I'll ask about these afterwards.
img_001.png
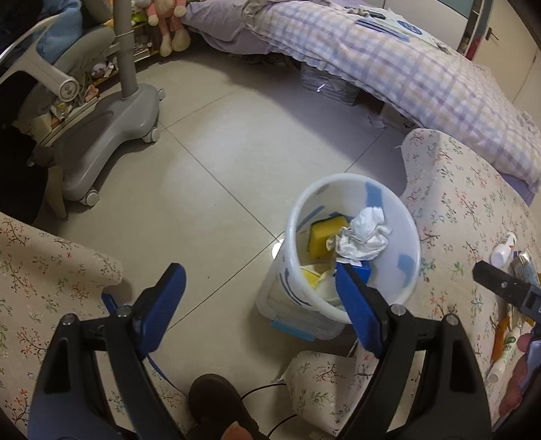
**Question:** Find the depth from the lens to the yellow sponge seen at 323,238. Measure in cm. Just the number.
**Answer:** 34

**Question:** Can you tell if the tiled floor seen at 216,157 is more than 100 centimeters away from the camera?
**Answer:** no

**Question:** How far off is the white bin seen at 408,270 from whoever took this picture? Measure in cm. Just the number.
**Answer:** 24

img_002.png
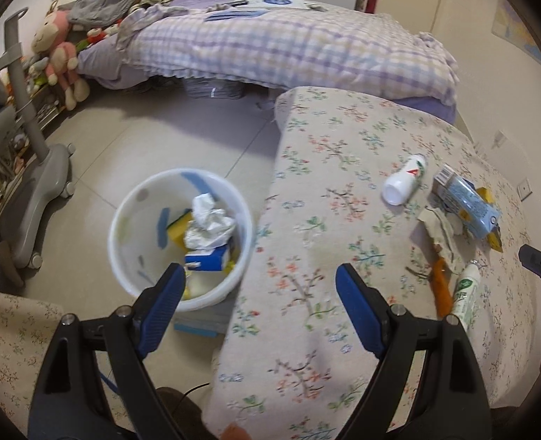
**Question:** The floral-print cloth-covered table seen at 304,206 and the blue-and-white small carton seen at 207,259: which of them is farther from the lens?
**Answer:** blue-and-white small carton

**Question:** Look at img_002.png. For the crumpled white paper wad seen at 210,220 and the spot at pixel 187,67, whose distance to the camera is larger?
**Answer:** spot at pixel 187,67

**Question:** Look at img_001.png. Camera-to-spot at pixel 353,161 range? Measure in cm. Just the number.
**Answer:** 68

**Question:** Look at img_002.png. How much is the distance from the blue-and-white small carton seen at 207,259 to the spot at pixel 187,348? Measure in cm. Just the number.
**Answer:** 30

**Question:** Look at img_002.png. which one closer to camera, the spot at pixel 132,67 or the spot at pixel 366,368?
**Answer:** spot at pixel 366,368

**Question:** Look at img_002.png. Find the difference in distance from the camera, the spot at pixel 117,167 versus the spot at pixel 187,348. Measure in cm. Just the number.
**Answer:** 22

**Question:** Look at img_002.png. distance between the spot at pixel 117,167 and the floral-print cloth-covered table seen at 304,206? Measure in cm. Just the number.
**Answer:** 75

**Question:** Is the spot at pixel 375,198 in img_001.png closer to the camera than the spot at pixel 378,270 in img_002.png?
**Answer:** no

